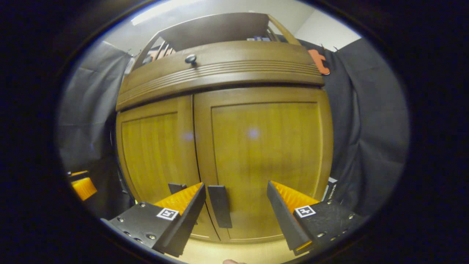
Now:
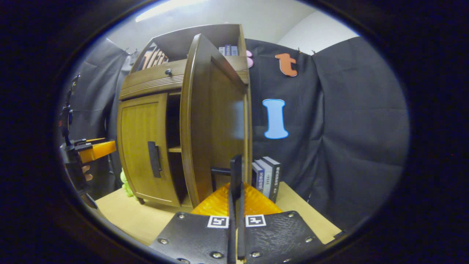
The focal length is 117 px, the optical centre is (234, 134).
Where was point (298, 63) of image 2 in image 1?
[328, 60]
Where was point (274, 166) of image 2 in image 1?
[331, 185]
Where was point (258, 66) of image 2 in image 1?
hidden
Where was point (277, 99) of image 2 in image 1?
hidden
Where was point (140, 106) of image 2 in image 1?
[146, 120]
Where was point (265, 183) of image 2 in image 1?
hidden
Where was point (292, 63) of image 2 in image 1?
[323, 61]
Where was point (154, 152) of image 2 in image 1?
hidden
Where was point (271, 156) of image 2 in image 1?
hidden
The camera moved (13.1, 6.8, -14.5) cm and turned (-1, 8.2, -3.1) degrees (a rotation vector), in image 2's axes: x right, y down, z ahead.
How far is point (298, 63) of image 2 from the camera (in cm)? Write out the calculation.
In image 1: (328, 60)
Lens distortion: too large to triangulate
Estimated depth ~ 77.4 cm
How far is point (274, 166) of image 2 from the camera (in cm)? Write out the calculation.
In image 1: (331, 185)
Lens distortion: too large to triangulate
Estimated depth ~ 48.4 cm
